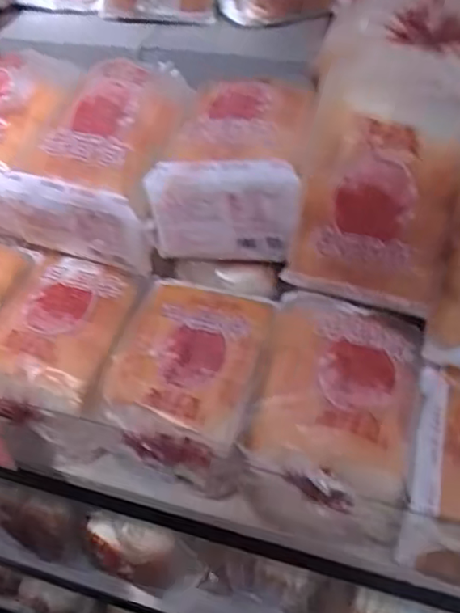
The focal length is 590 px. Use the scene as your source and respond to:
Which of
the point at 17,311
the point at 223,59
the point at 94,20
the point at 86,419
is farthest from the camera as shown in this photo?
the point at 94,20

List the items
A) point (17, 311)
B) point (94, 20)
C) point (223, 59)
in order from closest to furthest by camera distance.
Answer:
point (17, 311) < point (223, 59) < point (94, 20)

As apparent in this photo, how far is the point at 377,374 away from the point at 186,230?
0.740ft

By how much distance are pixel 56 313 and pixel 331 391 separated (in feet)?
0.885

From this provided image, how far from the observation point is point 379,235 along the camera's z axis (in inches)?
20.29

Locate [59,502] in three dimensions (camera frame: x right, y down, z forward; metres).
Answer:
(-0.218, 0.250, 0.732)

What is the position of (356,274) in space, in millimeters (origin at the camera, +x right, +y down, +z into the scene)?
(112, -28, 537)

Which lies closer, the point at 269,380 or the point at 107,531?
the point at 269,380

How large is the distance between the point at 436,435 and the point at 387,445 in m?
0.066

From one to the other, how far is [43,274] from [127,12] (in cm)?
34.4

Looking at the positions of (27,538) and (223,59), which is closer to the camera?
(223,59)

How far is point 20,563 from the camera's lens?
85.0 cm

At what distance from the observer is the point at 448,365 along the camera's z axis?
53.0cm

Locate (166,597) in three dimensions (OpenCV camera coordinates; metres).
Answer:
(-0.088, 0.402, 0.800)

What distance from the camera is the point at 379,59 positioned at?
505 millimetres

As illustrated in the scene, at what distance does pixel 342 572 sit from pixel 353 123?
0.400m

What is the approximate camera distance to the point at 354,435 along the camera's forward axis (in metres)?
0.462

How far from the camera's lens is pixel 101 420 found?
509mm

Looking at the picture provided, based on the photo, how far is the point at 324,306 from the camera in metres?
0.576

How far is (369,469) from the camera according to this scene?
1.532ft

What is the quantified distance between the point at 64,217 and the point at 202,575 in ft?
1.737

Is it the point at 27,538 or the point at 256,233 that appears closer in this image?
the point at 256,233

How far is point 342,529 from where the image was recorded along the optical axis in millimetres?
512
